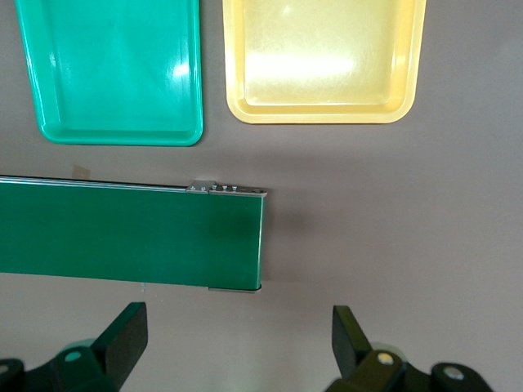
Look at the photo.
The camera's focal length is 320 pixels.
(1) How does the arm need to move the fingertips, in the gripper frame, to reach the yellow tray @ (324, 61)?
Solution: It needs 0.101 meters to the right, 0.221 meters up and 0.318 meters forward.
